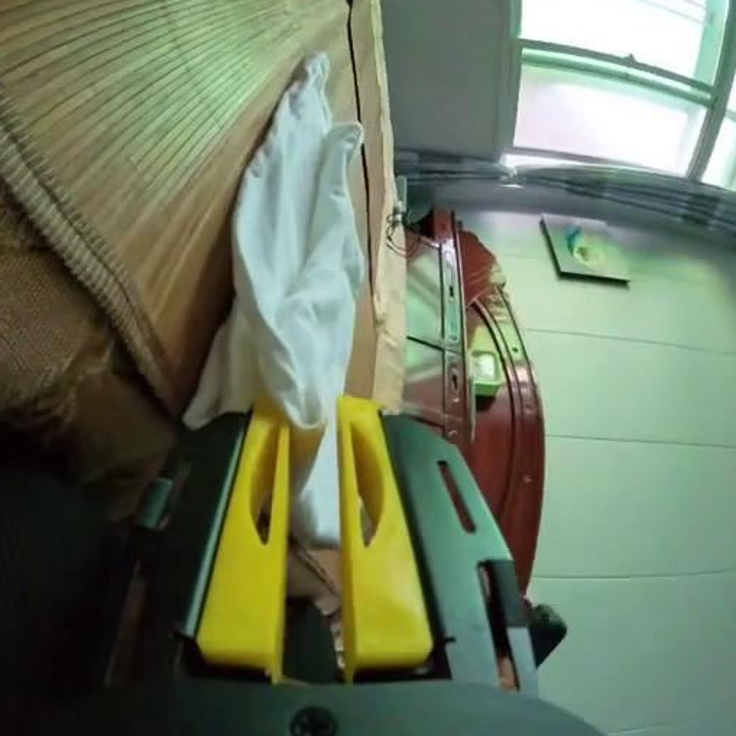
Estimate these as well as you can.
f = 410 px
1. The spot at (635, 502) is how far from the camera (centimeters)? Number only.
147.8
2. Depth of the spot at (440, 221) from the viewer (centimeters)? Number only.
230.4
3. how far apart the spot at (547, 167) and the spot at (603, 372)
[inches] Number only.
55.7
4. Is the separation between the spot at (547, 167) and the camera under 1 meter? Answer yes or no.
no
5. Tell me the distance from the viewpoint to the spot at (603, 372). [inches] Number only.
74.1
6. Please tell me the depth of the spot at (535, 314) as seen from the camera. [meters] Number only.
2.118
